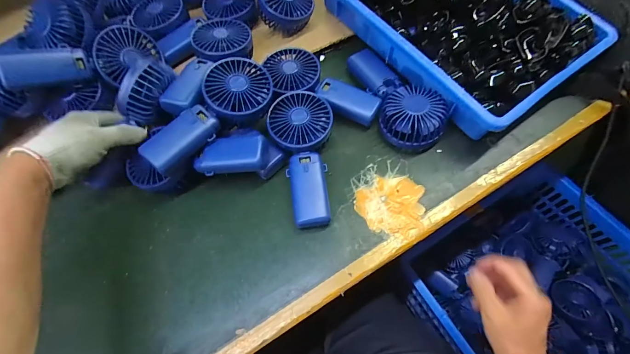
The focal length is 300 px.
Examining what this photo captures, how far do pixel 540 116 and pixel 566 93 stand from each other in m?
0.052

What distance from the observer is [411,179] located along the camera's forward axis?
400 mm

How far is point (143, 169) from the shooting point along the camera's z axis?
388 mm

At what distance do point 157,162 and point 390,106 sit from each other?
298 mm

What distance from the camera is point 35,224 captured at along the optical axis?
29.1 centimetres

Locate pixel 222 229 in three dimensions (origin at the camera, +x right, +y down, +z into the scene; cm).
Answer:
(-12.0, 6.8, 39.3)

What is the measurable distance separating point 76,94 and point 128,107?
4.05 inches

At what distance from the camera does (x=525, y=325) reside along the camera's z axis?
336 mm

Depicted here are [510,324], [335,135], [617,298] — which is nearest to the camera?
[510,324]

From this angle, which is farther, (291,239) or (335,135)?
(335,135)

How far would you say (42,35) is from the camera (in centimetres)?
40.6

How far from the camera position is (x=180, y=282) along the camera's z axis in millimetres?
364

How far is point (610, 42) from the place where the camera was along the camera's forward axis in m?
0.398

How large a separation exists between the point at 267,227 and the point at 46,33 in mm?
394

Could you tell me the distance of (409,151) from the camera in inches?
16.53

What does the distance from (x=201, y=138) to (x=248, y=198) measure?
0.331ft

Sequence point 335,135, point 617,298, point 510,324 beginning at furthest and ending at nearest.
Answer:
point 617,298 > point 335,135 > point 510,324

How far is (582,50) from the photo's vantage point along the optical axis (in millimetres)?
390

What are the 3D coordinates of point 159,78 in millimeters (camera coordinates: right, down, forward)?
(-201, -127, 390)

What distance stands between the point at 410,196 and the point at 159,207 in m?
0.330

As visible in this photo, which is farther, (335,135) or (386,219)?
(335,135)

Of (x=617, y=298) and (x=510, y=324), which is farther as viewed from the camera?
(x=617, y=298)

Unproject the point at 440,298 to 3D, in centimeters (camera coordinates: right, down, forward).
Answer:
(28.4, 27.5, 68.3)
